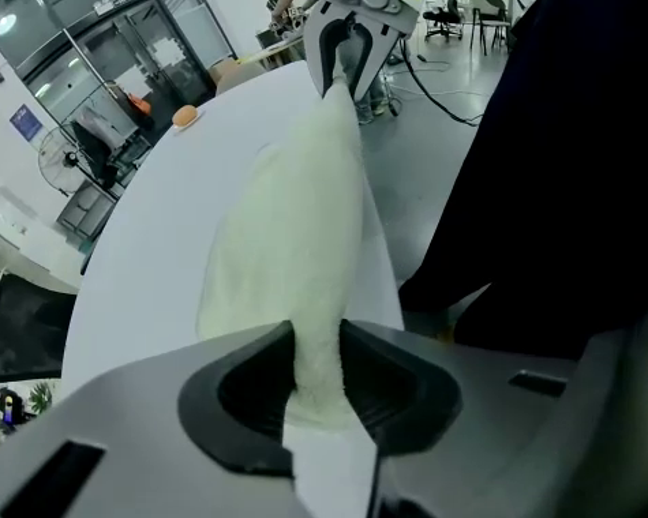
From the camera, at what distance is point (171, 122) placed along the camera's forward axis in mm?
2476

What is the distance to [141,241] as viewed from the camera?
29.4 centimetres

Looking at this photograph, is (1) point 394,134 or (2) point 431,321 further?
(1) point 394,134

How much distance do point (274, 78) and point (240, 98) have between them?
5.21 inches

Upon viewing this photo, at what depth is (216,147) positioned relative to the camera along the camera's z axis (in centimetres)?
35.7

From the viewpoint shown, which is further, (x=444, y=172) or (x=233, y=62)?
(x=233, y=62)

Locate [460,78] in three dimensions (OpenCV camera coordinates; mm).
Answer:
(1403, -1701, 1349)

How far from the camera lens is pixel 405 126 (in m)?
1.24

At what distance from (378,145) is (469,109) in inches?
34.06

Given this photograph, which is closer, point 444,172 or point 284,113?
point 284,113

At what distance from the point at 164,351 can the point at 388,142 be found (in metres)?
1.48

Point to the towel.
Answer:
[289,232]

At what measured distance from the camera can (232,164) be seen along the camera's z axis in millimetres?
303

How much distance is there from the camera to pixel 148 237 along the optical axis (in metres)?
0.29

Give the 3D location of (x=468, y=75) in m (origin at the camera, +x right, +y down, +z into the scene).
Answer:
(1.528, -1.768, 1.342)

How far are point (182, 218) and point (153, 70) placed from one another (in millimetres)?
4116

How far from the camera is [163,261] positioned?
0.824 ft

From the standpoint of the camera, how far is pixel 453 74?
1.40m
